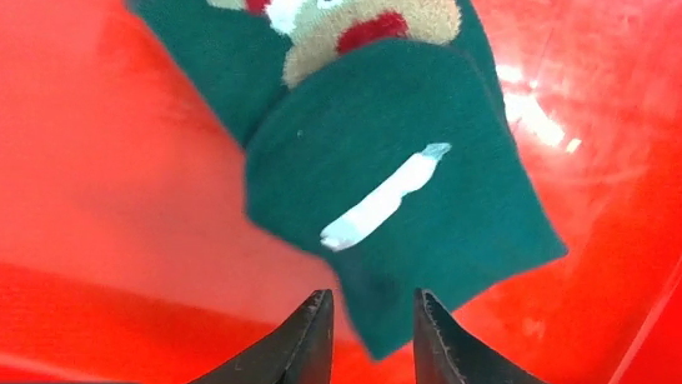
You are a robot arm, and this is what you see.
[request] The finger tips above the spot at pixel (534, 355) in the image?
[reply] Yes.
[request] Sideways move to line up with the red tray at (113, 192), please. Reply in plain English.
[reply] It comes to 97 millimetres left.
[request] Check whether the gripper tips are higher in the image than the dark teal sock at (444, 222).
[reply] No.
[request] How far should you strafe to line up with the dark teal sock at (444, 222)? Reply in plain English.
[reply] Probably 23 millimetres right.
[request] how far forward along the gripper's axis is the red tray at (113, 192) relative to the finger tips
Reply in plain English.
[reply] It's 48 millimetres.
